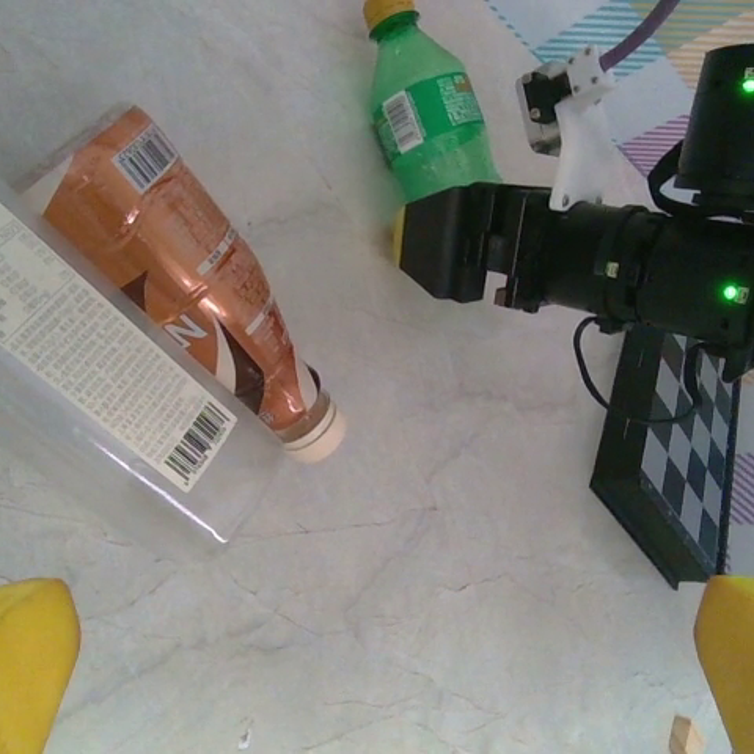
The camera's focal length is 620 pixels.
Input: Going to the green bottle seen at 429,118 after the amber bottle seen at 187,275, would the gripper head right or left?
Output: right
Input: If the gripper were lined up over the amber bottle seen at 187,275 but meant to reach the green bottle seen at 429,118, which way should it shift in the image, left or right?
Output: right
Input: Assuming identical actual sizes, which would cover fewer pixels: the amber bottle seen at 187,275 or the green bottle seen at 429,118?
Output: the green bottle
